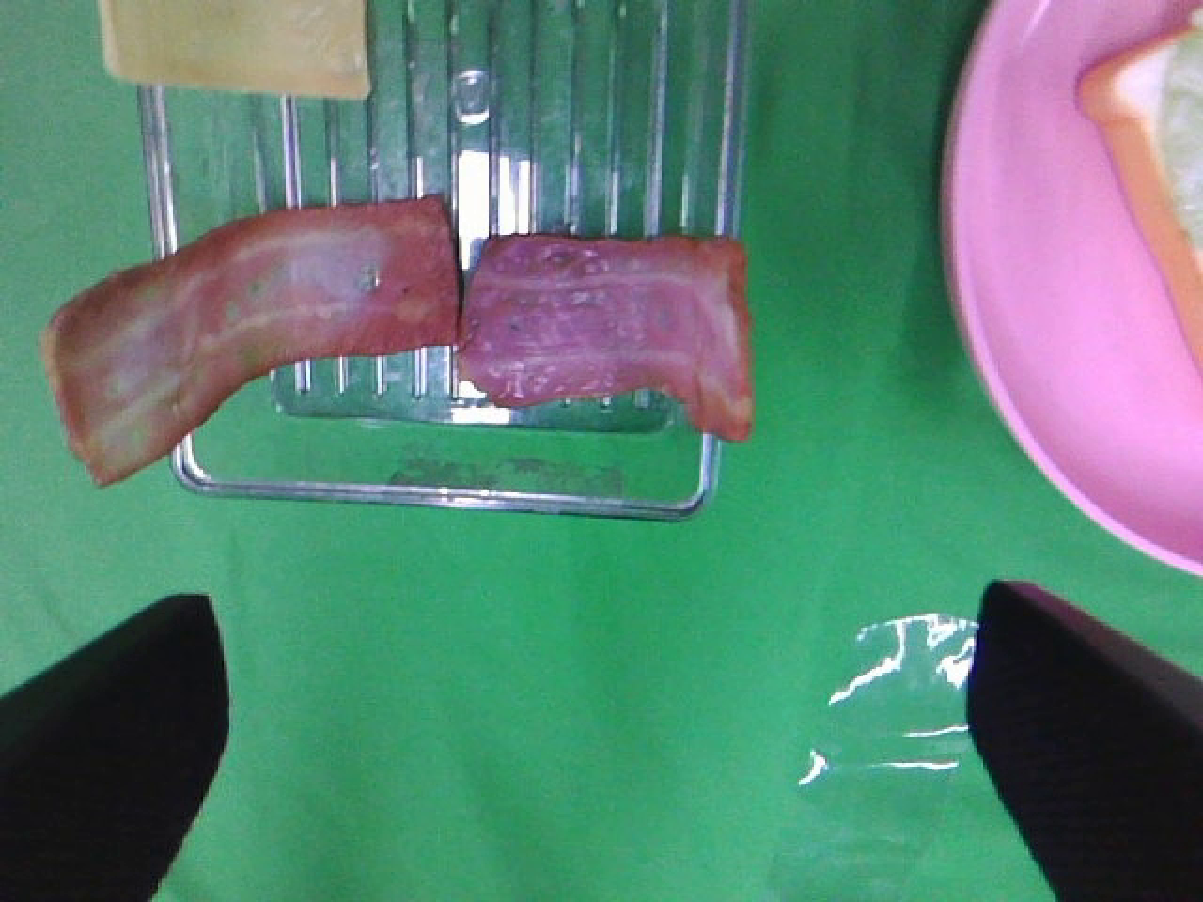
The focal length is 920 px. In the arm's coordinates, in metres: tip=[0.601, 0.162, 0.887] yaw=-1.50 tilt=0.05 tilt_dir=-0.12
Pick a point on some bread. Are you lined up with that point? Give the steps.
Bread: pixel (1121, 89)
Spot straight below the gripper: (584, 359)
Offset right in the picture ≈ 0.128 m
Offset up in the picture ≈ 0.074 m
Picture right, in the arm's axes = (cos(yaw), sin(yaw)) = (cos(-1.50), sin(-1.50)) = (0.071, -0.997)
Picture up, in the arm's axes = (-sin(yaw), cos(yaw)) = (0.997, 0.071)
Move = offset right × picture right + offset up × picture up = 0.128 × (0.071, -0.997) + 0.074 × (0.997, 0.071) = (0.083, -0.122) m
Goal = tip + move = (0.601, 0.162) + (0.083, -0.122) = (0.684, 0.040) m
Length of the move = √(0.083² + (-0.122)²) = 0.148 m
Lined up (within 0.02 m)? 0.148 ≥ 0.02, so no
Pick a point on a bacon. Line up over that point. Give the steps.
Bacon: pixel (143, 356)
Spot straight below the gripper: (584, 359)
Offset right in the picture ≈ -0.098 m
Offset up in the picture ≈ 0.012 m
Picture right, in the arm's axes = (cos(yaw), sin(yaw)) = (cos(-1.50), sin(-1.50)) = (0.071, -0.997)
Picture up, in the arm's axes = (-sin(yaw), cos(yaw)) = (0.997, 0.071)
Move = offset right × picture right + offset up × picture up = -0.098 × (0.071, -0.997) + 0.012 × (0.997, 0.071) = (0.005, 0.099) m
Goal = tip + move = (0.601, 0.162) + (0.005, 0.099) = (0.606, 0.261) m
Length of the move = √(0.005² + 0.099²) = 0.099 m
Lined up to begin with (within 0.02 m)? 0.099 ≥ 0.02, so no
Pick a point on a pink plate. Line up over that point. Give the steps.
Pink plate: pixel (1076, 342)
Spot straight below the gripper: (584, 359)
Offset right in the picture ≈ 0.136 m
Offset up in the picture ≈ 0.008 m
Picture right, in the arm's axes = (cos(yaw), sin(yaw)) = (cos(-1.50), sin(-1.50)) = (0.071, -0.997)
Picture up, in the arm's axes = (-sin(yaw), cos(yaw)) = (0.997, 0.071)
Move = offset right × picture right + offset up × picture up = 0.136 × (0.071, -0.997) + 0.008 × (0.997, 0.071) = (0.018, -0.135) m
Goal = tip + move = (0.601, 0.162) + (0.018, -0.135) = (0.619, 0.027) m
Length of the move = √(0.018² + (-0.135)²) = 0.136 m
Lined up to begin with (within 0.02 m)? 0.136 ≥ 0.02, so no
